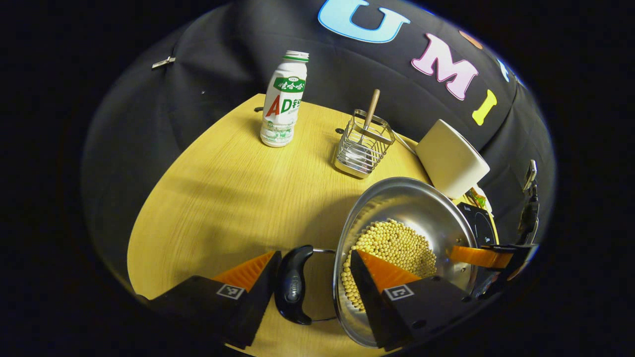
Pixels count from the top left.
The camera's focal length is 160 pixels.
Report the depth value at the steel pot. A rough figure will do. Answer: 23 cm.
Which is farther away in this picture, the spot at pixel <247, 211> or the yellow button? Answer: Not in the image.
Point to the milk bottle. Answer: <283, 103>
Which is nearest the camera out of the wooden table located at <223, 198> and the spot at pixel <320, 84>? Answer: The wooden table located at <223, 198>.
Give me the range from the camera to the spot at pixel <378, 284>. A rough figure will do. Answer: 8 cm.
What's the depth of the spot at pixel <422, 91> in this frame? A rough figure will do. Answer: 46 cm.
